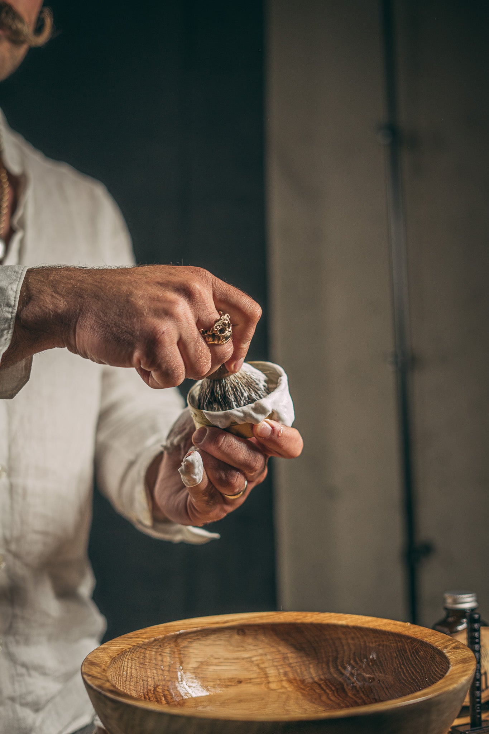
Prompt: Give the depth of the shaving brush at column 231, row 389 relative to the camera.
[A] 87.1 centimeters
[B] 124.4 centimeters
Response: [A]

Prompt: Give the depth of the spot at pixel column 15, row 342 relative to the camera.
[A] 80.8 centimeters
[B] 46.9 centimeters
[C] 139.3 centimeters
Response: [A]

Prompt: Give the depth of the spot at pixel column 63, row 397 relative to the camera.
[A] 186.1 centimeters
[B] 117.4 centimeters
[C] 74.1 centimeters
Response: [B]

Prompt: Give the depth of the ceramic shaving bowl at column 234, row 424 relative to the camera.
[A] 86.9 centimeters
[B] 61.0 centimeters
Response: [A]

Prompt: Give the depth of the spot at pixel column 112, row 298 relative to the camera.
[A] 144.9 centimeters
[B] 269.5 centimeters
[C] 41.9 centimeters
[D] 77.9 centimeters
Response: [D]

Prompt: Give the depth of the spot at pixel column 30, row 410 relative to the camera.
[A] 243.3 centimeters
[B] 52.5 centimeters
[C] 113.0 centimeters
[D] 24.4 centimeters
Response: [C]

